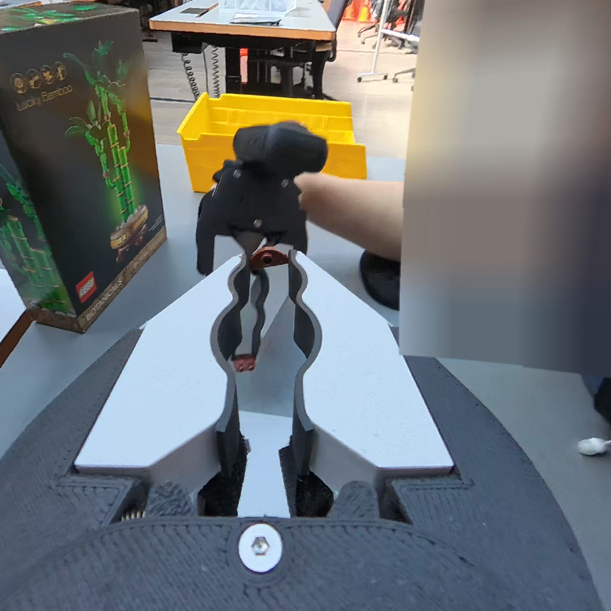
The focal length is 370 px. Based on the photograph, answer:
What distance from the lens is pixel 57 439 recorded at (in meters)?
0.066

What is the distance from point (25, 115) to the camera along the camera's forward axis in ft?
0.769

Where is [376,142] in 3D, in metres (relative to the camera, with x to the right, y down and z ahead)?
(0.514, -1.302, 2.924)

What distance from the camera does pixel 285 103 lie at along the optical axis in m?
0.685

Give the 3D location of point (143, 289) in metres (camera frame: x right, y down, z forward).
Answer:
(-0.199, -0.022, 0.426)

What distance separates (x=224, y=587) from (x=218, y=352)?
0.161 ft

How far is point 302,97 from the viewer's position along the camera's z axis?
207.7cm

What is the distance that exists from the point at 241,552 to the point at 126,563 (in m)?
0.015

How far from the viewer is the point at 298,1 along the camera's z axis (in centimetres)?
227.2

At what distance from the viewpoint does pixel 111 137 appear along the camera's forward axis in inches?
12.97

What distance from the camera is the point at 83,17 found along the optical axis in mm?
264

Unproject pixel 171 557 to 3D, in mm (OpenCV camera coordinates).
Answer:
(-18, 33, 49)

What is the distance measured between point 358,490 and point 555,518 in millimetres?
30

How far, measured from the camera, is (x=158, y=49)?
4.541 metres

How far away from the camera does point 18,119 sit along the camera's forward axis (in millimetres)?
230
